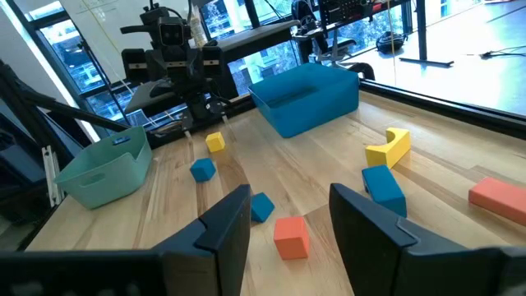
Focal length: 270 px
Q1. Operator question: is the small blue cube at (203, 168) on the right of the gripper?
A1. No.

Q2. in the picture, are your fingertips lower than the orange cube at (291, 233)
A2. No.

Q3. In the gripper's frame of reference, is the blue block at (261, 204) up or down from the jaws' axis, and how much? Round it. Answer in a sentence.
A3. Go 0.13 m down.

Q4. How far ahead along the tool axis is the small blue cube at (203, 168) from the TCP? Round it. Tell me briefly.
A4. 0.32 m in the pointing direction.

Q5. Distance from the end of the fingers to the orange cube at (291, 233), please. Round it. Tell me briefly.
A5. roughly 0.17 m

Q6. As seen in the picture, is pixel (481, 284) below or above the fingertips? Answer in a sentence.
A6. In the picture, pixel (481, 284) is below the fingertips.

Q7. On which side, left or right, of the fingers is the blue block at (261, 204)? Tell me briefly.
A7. Left, no doubt.

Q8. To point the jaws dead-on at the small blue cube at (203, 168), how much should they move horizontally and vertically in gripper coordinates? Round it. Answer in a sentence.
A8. Shift 0.12 m left and 0.14 m down.

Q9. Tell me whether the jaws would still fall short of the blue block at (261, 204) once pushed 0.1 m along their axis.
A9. Yes.

